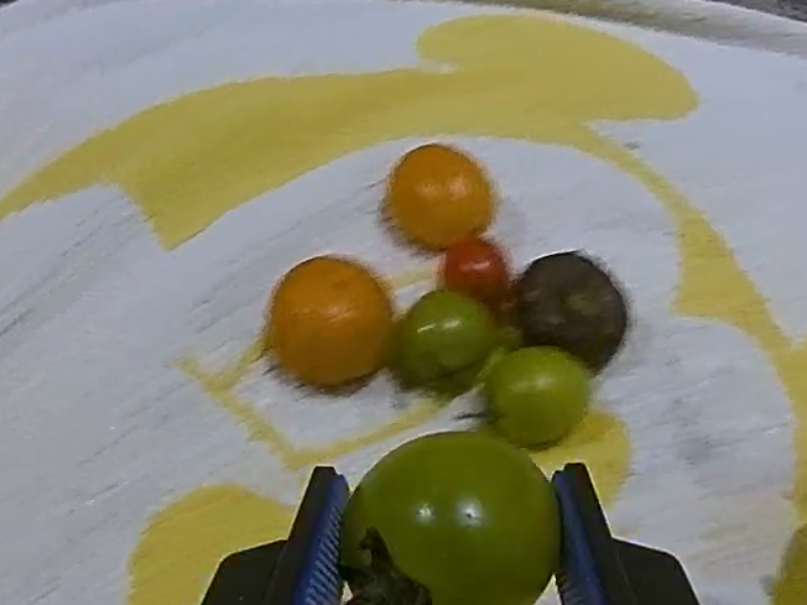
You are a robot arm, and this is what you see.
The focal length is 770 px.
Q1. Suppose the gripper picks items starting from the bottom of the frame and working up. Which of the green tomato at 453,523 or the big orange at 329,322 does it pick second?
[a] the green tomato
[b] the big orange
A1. [b] the big orange

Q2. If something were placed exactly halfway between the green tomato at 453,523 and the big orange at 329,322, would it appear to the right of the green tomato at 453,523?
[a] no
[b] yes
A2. [a] no

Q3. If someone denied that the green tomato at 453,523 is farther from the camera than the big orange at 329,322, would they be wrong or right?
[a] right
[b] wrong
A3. [a] right

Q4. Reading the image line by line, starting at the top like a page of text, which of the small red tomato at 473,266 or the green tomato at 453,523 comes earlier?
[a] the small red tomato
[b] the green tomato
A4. [a] the small red tomato

